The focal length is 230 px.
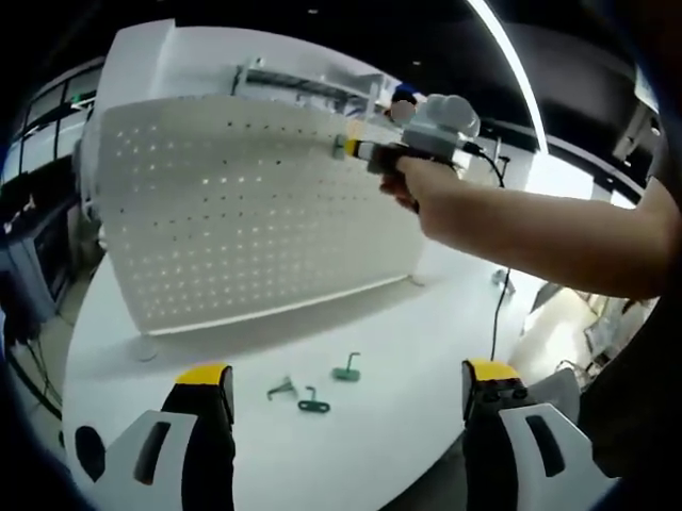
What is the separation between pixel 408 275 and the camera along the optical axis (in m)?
0.667

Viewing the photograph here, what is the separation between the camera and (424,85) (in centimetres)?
282.5

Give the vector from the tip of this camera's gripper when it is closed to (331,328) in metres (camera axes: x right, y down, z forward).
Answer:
(-0.022, 0.081, 0.297)

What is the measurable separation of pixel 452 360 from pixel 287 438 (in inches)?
13.20

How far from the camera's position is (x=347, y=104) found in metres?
2.597

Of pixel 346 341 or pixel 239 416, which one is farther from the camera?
pixel 346 341

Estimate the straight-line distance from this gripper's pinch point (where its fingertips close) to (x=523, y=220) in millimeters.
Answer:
171

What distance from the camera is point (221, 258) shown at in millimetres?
311

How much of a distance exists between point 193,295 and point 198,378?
29.5cm

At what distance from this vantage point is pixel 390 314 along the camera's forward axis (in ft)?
1.612

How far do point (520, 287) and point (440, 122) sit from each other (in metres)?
0.913

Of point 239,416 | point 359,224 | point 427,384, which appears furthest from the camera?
point 359,224

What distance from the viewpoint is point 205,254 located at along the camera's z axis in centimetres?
29.2

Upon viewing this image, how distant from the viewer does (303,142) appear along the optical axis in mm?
296

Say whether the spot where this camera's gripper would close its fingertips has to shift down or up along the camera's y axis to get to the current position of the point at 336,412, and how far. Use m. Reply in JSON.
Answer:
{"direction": "down", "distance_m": 0.165}

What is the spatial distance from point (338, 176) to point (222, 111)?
21.5 cm

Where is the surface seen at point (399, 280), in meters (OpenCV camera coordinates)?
(0.156, 0.058, 0.635)

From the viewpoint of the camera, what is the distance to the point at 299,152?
0.303m

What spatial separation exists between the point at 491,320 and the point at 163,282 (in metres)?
0.749

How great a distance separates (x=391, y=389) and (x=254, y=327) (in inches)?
10.34

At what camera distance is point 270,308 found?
0.416m

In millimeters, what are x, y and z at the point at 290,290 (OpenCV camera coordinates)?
(-104, 57, 424)

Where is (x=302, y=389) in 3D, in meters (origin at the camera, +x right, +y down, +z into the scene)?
(-0.063, 0.191, 0.292)

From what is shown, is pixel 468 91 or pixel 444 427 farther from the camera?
pixel 468 91

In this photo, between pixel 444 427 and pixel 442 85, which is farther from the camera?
pixel 442 85

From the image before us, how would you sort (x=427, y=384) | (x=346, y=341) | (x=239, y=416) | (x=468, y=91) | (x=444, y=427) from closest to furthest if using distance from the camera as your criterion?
(x=239, y=416) → (x=444, y=427) → (x=427, y=384) → (x=346, y=341) → (x=468, y=91)

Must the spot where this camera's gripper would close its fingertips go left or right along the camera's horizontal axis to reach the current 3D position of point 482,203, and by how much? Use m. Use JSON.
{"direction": "right", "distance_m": 0.118}
